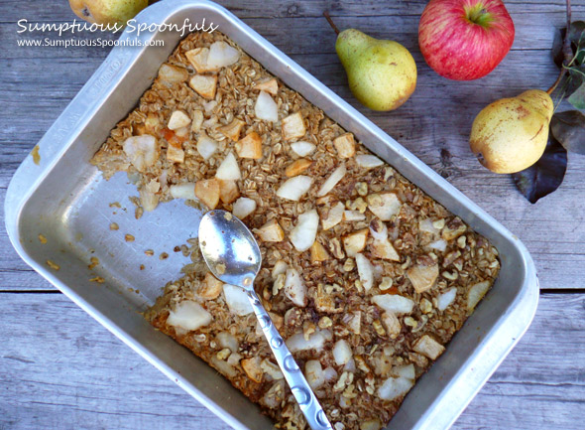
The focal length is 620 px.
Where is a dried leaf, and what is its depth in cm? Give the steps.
Pixel: (543, 173)
Endpoints: (525, 196), (562, 147)
Size in pixels = sqrt((562 - 525)**2 + (196 - 147)**2) = 61 px
Real size ~ 4.9 cm
Distance = focal length * real size / size in pixels = 620 * 4.9 / 61 = 49.8 cm
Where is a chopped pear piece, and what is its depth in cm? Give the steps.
Pixel: (188, 316)
Endpoints: (167, 318), (210, 316)
Size in pixels = sqrt((210 - 167)**2 + (318 - 316)**2) = 43 px
Real size ~ 3.4 cm
Distance = focal length * real size / size in pixels = 620 * 3.4 / 43 = 49.0 cm
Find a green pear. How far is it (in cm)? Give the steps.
Pixel: (513, 131)
Endpoints: (480, 162), (549, 96)
Size in pixels = sqrt((549 - 480)**2 + (162 - 96)**2) = 95 px
Real size ~ 7.0 cm
Distance = focal length * real size / size in pixels = 620 * 7.0 / 95 = 45.7 cm
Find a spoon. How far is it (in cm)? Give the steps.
Pixel: (241, 272)
Endpoints: (209, 213), (320, 429)
Size in pixels = sqrt((320 - 209)**2 + (429 - 213)**2) = 243 px
Real size ~ 18.6 cm
Distance = focal length * real size / size in pixels = 620 * 18.6 / 243 = 47.5 cm
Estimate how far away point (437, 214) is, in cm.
47.0
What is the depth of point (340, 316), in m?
0.474
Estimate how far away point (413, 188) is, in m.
0.473
